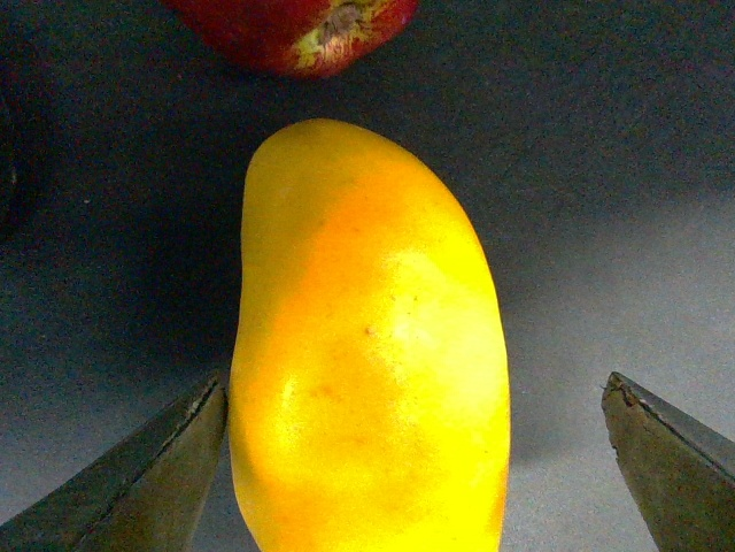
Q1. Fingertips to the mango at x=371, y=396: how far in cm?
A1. 2.0 cm

